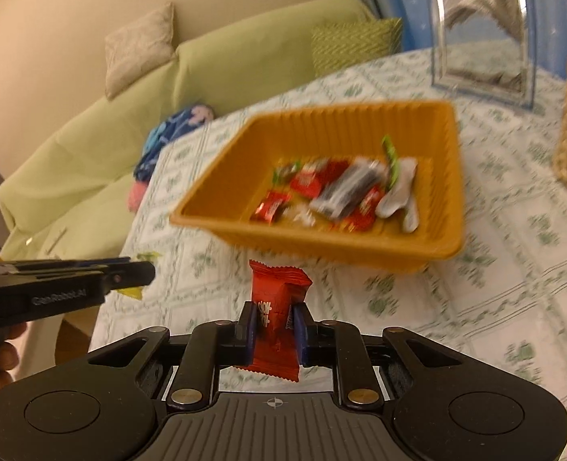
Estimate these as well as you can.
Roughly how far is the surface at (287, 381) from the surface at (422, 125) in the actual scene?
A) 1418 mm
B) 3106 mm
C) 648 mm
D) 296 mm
D) 296 mm
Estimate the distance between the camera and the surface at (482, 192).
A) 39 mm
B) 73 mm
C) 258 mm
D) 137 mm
C) 258 mm
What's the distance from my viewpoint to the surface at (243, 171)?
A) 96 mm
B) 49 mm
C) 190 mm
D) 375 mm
D) 375 mm
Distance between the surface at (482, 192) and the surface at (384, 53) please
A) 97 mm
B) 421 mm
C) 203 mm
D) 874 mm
D) 874 mm
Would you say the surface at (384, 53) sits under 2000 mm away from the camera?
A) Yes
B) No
A) Yes
